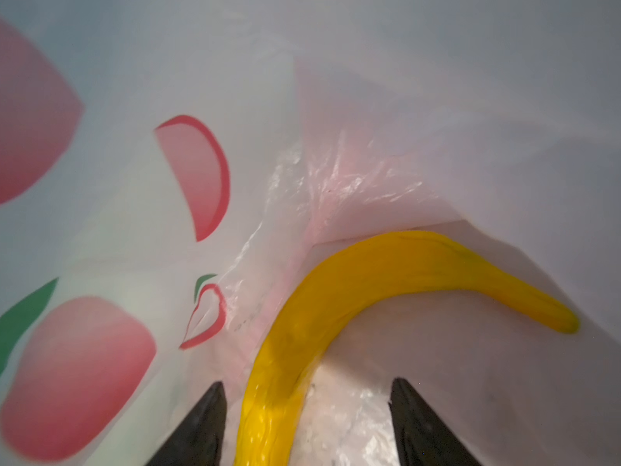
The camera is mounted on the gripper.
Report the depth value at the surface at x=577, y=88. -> Around 11.8 centimeters.
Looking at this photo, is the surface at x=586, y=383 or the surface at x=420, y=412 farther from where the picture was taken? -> Probably the surface at x=586, y=383.
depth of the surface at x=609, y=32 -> Depth: 11.7 centimeters.
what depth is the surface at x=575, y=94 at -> Roughly 11.8 centimeters from the viewpoint.
